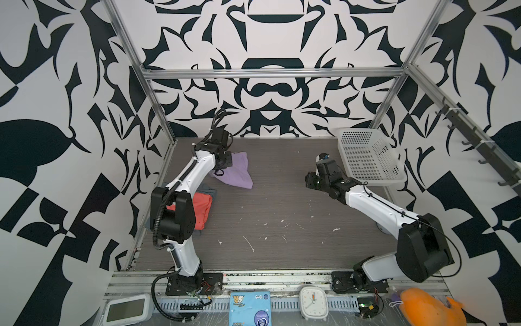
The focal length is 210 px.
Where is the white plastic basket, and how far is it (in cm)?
(368, 158), 113.9 cm
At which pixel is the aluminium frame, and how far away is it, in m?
(406, 72), 0.914 m
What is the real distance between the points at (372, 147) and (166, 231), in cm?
112.1
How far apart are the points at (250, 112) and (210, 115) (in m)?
0.224
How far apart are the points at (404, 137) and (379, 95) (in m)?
0.250
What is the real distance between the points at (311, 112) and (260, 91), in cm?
30.7
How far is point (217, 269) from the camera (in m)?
0.788
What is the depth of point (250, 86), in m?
1.030
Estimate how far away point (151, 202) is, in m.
0.492
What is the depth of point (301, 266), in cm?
79.6
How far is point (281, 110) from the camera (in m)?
1.148
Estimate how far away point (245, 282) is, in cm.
76.5
